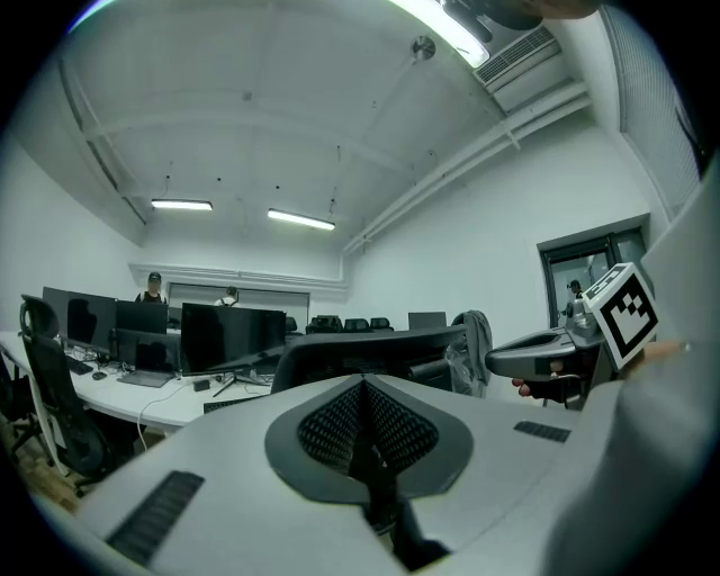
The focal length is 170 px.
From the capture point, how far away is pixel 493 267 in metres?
1.627

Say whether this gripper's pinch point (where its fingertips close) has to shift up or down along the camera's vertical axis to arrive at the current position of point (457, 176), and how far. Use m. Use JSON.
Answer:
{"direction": "up", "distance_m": 1.440}

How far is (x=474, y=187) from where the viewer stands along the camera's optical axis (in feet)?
5.878

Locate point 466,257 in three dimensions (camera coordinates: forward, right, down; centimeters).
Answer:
(193.4, 133.3, -40.4)

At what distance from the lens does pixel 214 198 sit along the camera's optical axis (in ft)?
8.566

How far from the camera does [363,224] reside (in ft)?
13.139

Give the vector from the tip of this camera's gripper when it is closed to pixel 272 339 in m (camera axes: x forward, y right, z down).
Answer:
(0.923, -0.595, 0.282)

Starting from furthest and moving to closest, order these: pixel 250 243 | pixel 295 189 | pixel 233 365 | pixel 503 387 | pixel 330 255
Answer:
pixel 330 255 > pixel 250 243 > pixel 295 189 > pixel 503 387 > pixel 233 365

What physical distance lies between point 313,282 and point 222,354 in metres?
3.371

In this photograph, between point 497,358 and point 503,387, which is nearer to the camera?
point 497,358

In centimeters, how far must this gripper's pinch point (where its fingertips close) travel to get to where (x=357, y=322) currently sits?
228.7

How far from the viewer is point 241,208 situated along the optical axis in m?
3.097

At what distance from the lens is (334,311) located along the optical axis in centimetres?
466.4

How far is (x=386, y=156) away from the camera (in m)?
2.117

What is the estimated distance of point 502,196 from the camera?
4.881 ft

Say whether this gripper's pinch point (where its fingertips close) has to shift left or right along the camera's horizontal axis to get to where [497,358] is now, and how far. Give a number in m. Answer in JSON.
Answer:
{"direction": "right", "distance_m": 0.138}

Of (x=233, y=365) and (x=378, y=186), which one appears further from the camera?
(x=378, y=186)

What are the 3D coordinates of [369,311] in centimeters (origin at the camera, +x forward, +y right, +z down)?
(376.9, 19.1, 49.8)

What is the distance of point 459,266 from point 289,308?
3.935 m

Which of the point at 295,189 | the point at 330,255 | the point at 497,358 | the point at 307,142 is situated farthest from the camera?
the point at 330,255

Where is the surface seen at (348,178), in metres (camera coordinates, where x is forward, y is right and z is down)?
(2.649, -0.223, -1.930)

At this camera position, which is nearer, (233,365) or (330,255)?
(233,365)

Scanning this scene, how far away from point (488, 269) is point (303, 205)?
351.6 cm

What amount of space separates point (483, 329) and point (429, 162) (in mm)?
2613

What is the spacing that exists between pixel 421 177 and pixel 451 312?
222.2 cm

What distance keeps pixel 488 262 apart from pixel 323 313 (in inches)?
153.55

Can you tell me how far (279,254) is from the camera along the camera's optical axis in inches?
150.80
